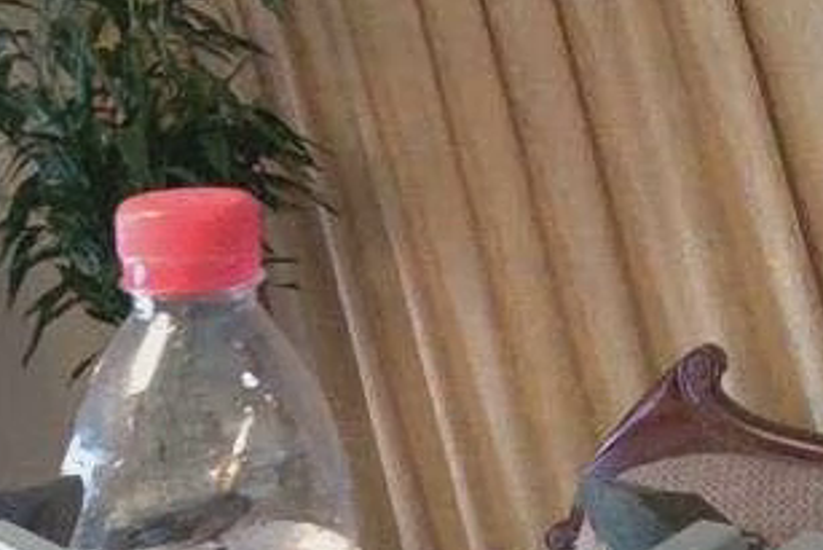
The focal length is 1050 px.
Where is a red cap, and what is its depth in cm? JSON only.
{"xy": [183, 240], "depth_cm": 21.6}
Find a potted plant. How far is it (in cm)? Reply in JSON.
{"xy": [89, 73], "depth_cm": 206.0}
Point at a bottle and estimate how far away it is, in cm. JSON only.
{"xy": [207, 462], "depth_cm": 22.7}
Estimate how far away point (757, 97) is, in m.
2.00
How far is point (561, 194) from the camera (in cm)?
230.6
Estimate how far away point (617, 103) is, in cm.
219.1
